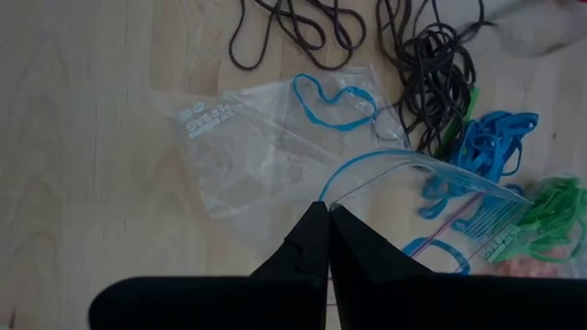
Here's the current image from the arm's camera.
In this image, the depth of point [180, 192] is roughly 7.8 inches.
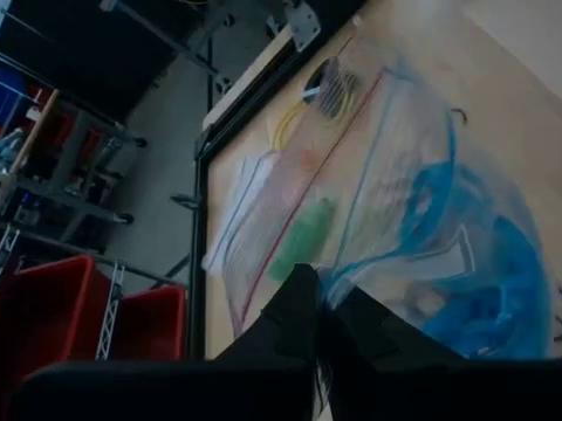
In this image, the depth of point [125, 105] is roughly 174.2 inches.
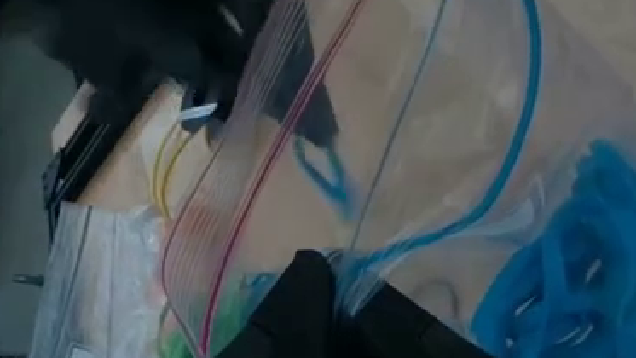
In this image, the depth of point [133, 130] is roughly 24.5 inches.
